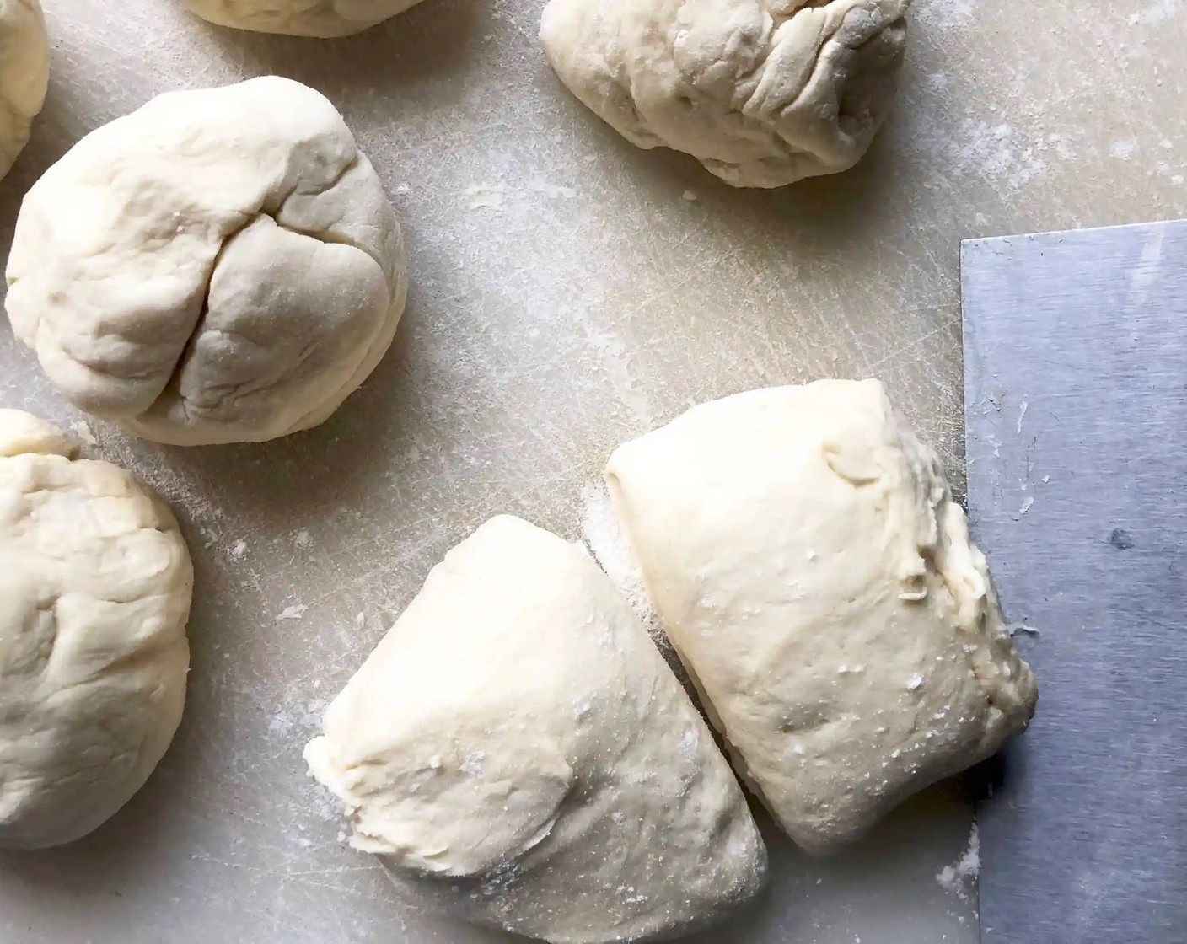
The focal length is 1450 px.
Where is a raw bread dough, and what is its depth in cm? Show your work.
Position in the image: (824, 598)
Endpoints: (717, 401), (924, 786)
Apparent size = √((924 − 717)² + (786 − 401)²) = 437 px
True size ≈ 8.6 cm
Distance = focal length × true size ÷ apparent size = 1450 × 8.6 ÷ 437 = 28.5 cm
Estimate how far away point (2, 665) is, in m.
0.287
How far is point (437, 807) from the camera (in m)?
0.281
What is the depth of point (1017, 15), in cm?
32.7
